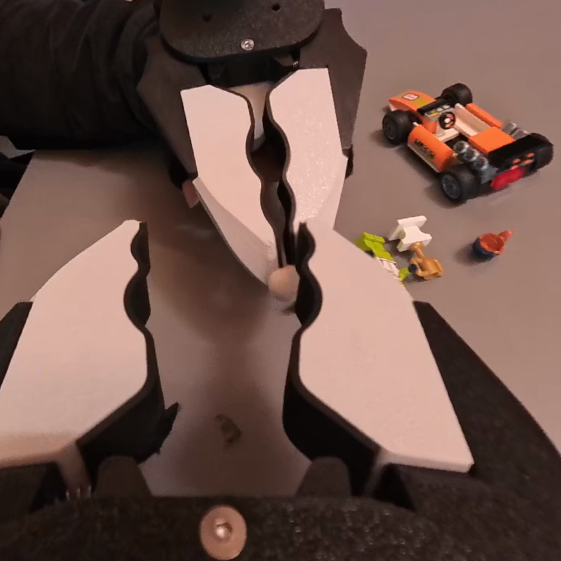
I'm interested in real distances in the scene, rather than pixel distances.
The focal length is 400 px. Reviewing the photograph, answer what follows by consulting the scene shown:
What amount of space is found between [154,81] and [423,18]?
12.28 inches

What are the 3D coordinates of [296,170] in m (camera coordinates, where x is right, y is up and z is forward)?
(0.005, 0.044, 0.157)

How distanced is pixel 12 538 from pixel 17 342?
4.0 centimetres

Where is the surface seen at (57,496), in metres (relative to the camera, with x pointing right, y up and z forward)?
(-0.035, -0.033, 0.061)

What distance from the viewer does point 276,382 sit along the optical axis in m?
0.209

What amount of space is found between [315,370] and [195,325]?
16.4cm

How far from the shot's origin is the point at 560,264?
22.4 centimetres

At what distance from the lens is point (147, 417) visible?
0.234ft

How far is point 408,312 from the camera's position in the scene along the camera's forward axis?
9.5cm

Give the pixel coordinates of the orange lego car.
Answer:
[465, 140]

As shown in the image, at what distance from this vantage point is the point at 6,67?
0.956ft

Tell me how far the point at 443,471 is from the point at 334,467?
0.054 ft

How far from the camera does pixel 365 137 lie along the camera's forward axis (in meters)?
0.295

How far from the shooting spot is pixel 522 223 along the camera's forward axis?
239 millimetres

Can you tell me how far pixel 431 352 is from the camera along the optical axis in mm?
86
